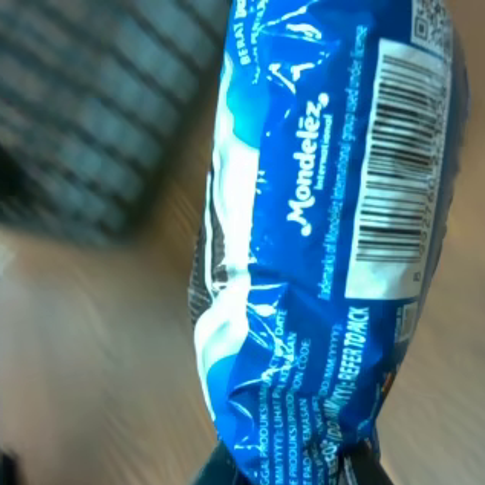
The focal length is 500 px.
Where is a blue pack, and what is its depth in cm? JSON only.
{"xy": [343, 115], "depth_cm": 6.8}
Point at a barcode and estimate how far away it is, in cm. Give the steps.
Position in the image: (407, 121)
Endpoints: (383, 297), (418, 49)
Apparent size = √((418 - 383)² + (297 - 49)²) = 250 px
Physical size ≈ 3.6 cm
Distance = focal length × physical size / apparent size = 500 × 3.6 / 250 = 7.2 cm
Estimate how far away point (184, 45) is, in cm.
45.7
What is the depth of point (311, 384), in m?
0.07
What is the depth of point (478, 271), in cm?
25.4
